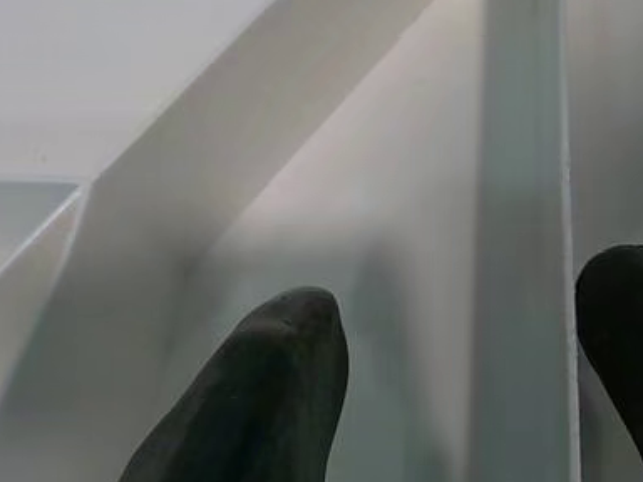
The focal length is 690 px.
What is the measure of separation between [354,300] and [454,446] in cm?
3.4

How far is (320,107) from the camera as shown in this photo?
15.1 centimetres

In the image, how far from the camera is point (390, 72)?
15.7 centimetres

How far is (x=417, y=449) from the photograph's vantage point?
113mm

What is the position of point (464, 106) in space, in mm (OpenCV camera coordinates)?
(32, -30, 149)

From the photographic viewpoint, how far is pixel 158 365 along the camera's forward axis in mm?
133

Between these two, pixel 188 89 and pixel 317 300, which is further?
pixel 188 89

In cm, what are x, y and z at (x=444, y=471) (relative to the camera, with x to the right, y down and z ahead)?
(2.0, 3.8, 11.0)

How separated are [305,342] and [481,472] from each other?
0.045 m

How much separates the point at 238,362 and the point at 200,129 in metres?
0.067

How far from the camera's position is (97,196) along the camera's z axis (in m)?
0.122

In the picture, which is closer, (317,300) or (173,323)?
(317,300)

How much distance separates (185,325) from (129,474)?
0.231 ft

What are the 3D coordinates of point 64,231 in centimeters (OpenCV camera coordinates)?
(-4.2, -0.2, 11.8)

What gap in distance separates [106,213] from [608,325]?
3.33 inches

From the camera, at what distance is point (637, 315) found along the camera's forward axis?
3.23 inches

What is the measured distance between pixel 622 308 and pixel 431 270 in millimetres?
49

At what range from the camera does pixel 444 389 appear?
0.387 feet

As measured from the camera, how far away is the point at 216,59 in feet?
0.426

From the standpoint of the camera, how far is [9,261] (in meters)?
0.115
